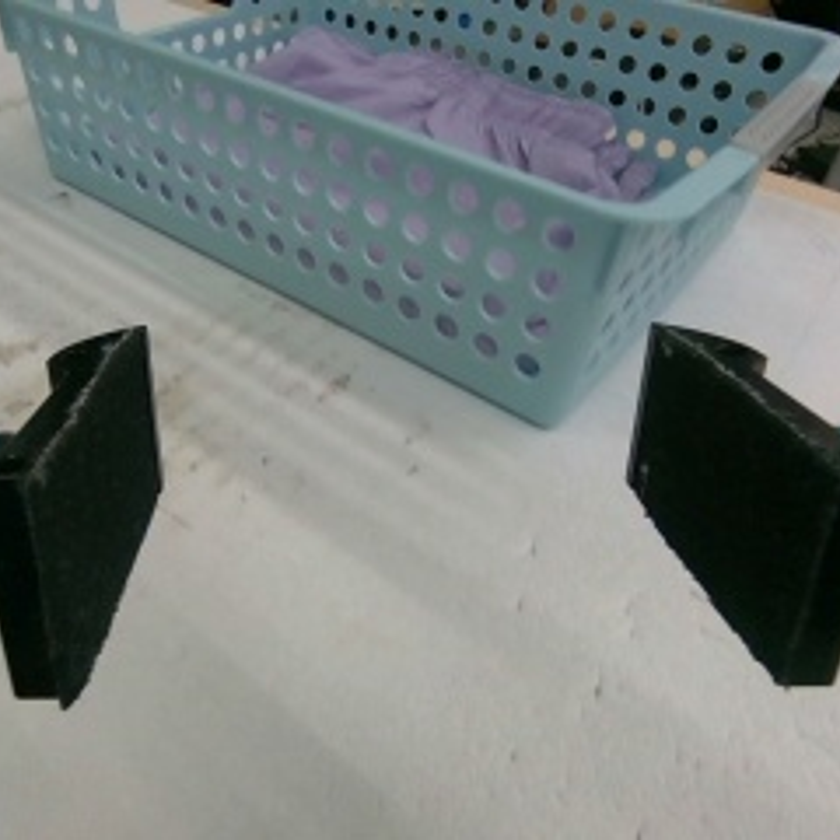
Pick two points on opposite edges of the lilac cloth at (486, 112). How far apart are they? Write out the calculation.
True size ≈ 19.2 cm
Edges: (288, 42), (651, 170)
Size in the image = √((651 - 288)² + (170 - 42)²) = 385 px
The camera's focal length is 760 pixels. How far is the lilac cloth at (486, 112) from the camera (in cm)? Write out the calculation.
Depth = focal length · true size / size in the image = 760 · 19.2 / 385 = 37.9 cm
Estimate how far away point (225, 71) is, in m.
0.24
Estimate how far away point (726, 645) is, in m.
0.19
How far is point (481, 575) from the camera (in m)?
0.20
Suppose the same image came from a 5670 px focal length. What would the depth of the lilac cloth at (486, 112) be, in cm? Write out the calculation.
Depth = focal length · true size / size in the image = 5670 · 19.2 / 385 = 282.8 cm
